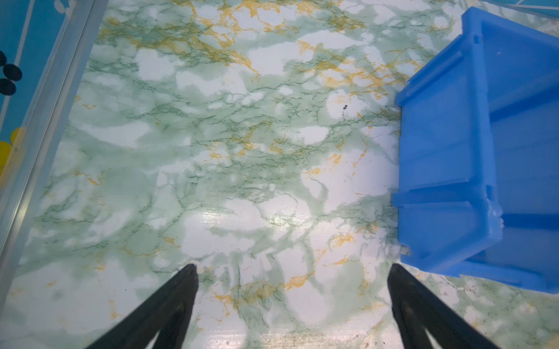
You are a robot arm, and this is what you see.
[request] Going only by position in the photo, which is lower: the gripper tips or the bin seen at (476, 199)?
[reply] the gripper tips
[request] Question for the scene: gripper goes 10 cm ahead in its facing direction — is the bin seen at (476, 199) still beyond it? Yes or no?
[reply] no
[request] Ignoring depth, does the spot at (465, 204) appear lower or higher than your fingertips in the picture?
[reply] higher
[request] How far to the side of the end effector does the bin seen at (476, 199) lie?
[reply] right 0.145 m
